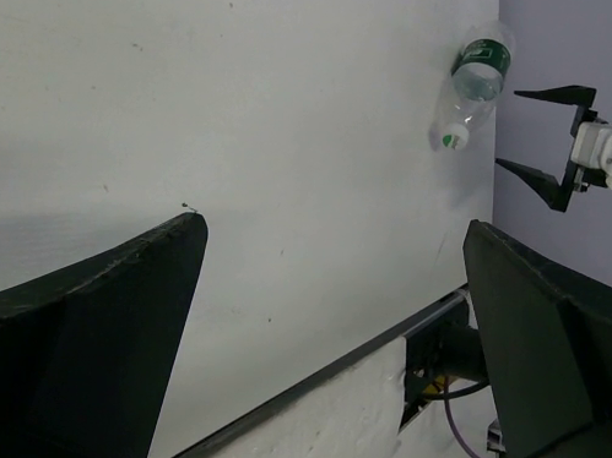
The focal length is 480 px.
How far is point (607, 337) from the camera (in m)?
0.067
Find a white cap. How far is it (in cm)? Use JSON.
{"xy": [454, 134], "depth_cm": 57.5}
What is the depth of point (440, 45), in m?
0.606
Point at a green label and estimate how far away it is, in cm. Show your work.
Pixel: (489, 53)
Edge pixels: (461, 54), (511, 60)
Size in pixels = sqrt((511 - 461)^2 + (60 - 54)^2) = 50 px
True size: about 6.6 cm
Depth = focal length * true size / size in pixels = 480 * 6.6 / 50 = 63.4 cm
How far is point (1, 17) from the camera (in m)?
0.204
